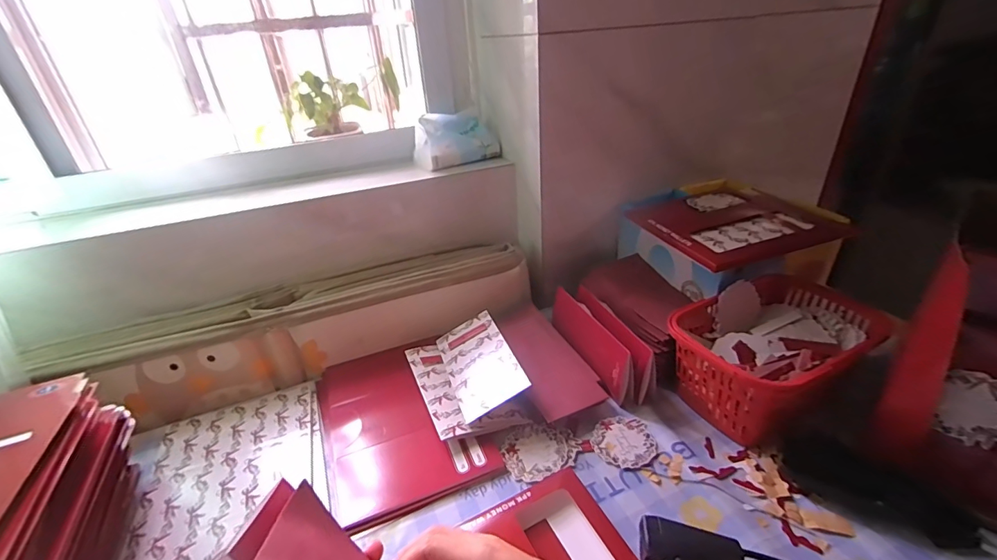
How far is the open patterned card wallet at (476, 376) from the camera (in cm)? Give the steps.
Edge pixels: (447, 332), (496, 430)
Physical span ≈ 14.4 cm
Apparent span = √((496 − 447)² + (430 − 332)²) = 110 px
Focal length ≈ 440 px
Distance from the camera = focal length × physical span ÷ apparent span = 440 × 14.4 ÷ 110 = 57.6 cm
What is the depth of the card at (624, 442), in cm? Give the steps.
Edge pixels: (589, 442), (657, 442)
Physical span ≈ 7.7 cm
Apparent span = 657 − 589 = 68 px
Distance from the camera = focal length × physical span ÷ apparent span = 440 × 7.7 ÷ 68 = 49.8 cm
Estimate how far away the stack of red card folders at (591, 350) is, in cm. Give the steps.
Edge pixels: (555, 295), (633, 390)
Physical span ≈ 16.7 cm
Apparent span = √((633 − 555)² + (390 − 295)²) = 123 px
Distance from the camera = focal length × physical span ÷ apparent span = 440 × 16.7 ÷ 123 = 59.7 cm
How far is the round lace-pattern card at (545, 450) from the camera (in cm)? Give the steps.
Edge pixels: (500, 450), (580, 449)
Physical span ≈ 9.1 cm
Apparent span = √((580 − 500)² + (450 − 449)²) = 80 px
Distance from the camera = focal length × physical span ÷ apparent span = 440 × 9.1 ÷ 80 = 50.0 cm
